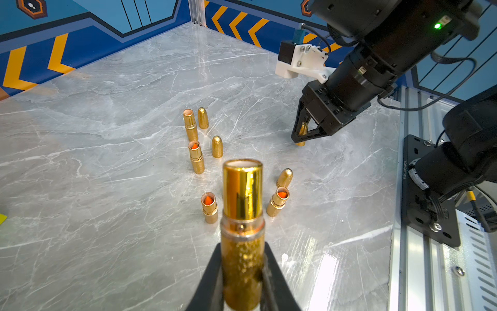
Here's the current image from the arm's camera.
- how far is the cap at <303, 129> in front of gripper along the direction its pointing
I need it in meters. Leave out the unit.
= 0.214
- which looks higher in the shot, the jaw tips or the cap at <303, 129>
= the cap at <303, 129>
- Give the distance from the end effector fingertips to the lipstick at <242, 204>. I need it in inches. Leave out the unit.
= 1.7
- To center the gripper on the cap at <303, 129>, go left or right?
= right
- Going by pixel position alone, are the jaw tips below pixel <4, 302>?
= no
